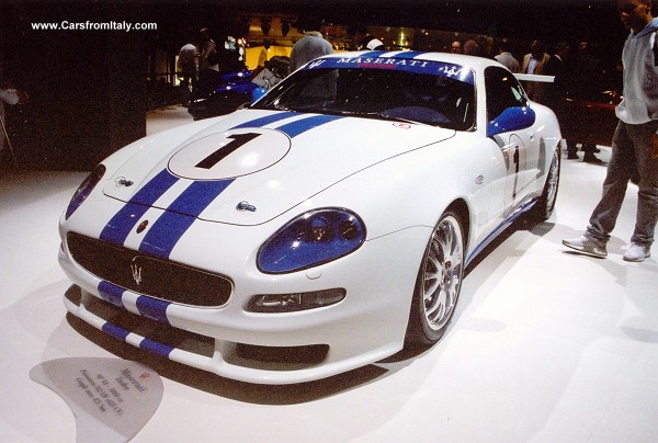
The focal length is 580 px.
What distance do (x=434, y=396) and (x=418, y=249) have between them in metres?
0.56

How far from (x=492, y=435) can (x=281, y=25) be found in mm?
17470

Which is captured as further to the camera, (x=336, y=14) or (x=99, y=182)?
(x=336, y=14)

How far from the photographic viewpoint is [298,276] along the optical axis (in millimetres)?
1831

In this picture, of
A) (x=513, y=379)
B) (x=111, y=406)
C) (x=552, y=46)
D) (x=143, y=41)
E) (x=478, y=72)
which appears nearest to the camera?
(x=111, y=406)

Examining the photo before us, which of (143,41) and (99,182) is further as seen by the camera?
(143,41)

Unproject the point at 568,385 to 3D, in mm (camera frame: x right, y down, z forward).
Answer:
(961, 657, 2307)

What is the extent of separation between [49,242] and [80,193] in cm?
133

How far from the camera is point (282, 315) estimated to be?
1.84 m

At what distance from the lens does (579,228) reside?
4.60m

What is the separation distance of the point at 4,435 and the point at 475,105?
2460mm

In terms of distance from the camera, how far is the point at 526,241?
4.16 m

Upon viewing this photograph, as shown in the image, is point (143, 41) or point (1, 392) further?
point (143, 41)

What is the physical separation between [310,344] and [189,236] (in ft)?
1.79

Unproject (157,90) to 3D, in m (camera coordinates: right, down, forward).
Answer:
(-3.61, -2.76, 12.11)

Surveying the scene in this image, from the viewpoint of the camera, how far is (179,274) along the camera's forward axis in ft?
6.32

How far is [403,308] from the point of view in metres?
2.11

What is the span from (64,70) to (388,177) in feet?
14.4

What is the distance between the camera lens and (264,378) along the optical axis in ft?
6.15

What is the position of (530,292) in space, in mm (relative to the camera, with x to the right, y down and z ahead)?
(1135, 399, 3244)

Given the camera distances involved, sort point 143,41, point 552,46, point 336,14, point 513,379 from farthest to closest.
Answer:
point 336,14 → point 552,46 → point 143,41 → point 513,379

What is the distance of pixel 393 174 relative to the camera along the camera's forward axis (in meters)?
2.20

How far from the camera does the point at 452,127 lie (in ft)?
9.30
